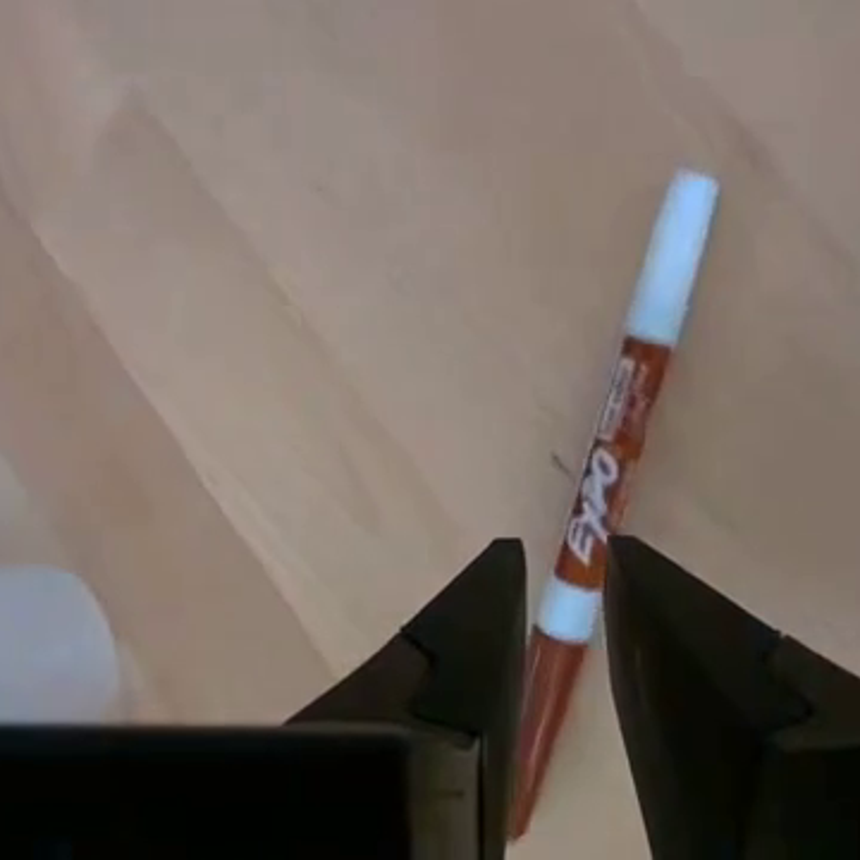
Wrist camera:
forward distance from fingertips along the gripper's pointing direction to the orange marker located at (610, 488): 3.4 centimetres.
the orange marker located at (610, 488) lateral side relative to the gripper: Right.
